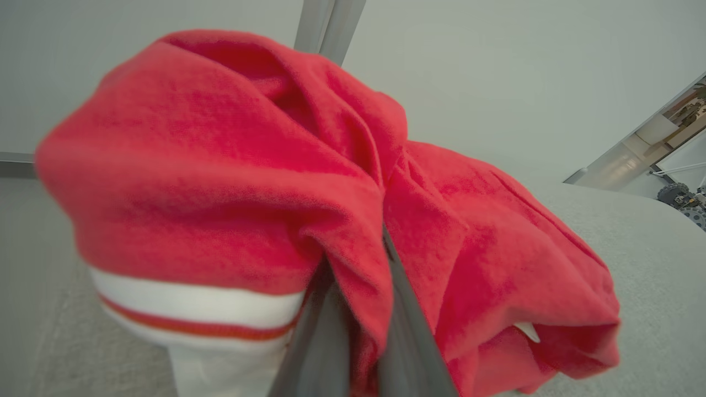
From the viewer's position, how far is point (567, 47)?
0.49m

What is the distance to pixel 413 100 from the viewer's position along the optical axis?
0.50 meters

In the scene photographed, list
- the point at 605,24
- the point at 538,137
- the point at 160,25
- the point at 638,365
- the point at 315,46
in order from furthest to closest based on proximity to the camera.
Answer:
1. the point at 538,137
2. the point at 605,24
3. the point at 315,46
4. the point at 160,25
5. the point at 638,365

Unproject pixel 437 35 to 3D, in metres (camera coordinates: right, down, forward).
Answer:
(0.134, -0.255, 0.417)

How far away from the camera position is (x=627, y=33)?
1.628ft

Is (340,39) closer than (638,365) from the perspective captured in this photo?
No

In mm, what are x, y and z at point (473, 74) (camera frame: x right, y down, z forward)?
(223, -227, 490)

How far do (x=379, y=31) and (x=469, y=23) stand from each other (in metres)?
0.15

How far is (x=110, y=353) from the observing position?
102 mm

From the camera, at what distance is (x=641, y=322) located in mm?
201

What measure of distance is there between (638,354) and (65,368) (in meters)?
0.32

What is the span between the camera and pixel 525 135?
66.4 centimetres

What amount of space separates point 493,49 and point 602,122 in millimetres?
506

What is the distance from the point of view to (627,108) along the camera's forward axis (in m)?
0.69

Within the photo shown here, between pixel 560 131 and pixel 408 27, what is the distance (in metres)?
0.55

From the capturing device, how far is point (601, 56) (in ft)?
1.73

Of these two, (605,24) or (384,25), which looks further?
(605,24)

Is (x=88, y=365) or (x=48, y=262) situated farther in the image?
(x=48, y=262)

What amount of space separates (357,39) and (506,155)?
52.7 centimetres

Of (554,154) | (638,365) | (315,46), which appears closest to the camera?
(638,365)

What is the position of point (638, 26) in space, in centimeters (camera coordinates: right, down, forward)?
(56.1, -33.6, 48.8)

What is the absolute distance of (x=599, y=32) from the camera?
480 mm

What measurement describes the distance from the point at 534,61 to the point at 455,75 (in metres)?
0.16
